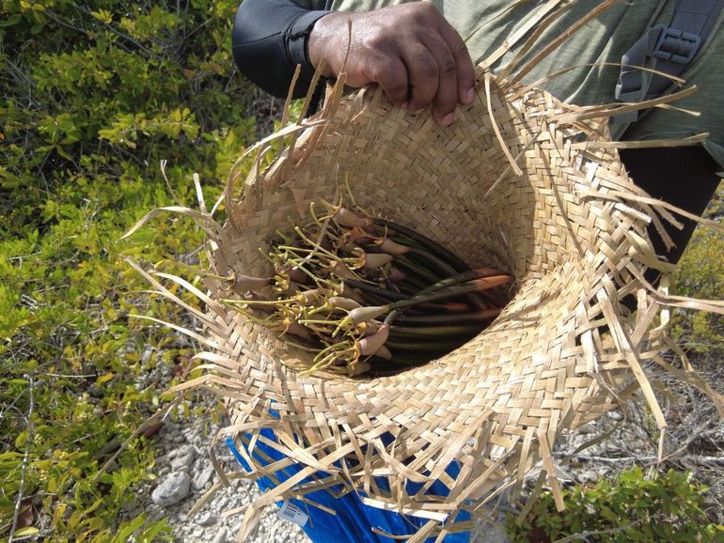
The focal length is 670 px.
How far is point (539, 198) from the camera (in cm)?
58.0
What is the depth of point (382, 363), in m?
0.626
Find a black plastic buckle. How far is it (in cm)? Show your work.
Pixel: (675, 45)
Endpoints: (656, 41), (698, 48)
Size in the image = sqrt((698 - 656)^2 + (48 - 41)^2) = 43 px
Actual size: about 3.5 cm
Depth = focal length * actual size / size in the image = 670 * 3.5 / 43 = 54.5 cm
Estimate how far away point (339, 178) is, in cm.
64.8
